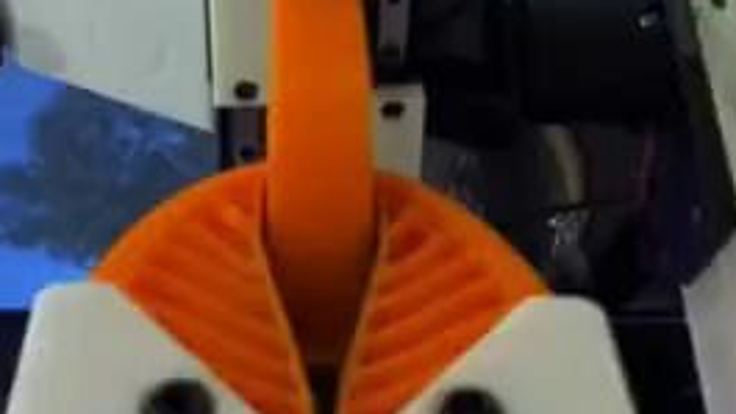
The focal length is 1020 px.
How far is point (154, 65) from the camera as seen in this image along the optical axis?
337mm

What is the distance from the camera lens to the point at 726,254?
41.7cm

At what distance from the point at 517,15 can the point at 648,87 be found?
0.206ft

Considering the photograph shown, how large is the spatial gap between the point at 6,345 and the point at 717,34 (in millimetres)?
1780

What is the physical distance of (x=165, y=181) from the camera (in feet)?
9.056

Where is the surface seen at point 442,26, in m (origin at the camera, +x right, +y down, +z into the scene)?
(0.028, -0.069, 0.383)

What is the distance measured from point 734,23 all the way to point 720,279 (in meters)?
0.102

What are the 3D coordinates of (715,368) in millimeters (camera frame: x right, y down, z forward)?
(140, 65, 429)

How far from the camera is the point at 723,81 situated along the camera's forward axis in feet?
1.354

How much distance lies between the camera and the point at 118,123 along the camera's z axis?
280.4 cm

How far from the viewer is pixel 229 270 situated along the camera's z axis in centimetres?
13.7

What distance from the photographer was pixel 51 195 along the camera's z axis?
272.6 centimetres

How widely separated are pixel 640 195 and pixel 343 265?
0.352 meters

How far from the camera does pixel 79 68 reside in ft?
1.154

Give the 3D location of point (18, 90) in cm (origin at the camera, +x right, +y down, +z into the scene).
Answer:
(-99.5, -33.1, 281.3)

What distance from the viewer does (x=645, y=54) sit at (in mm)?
436
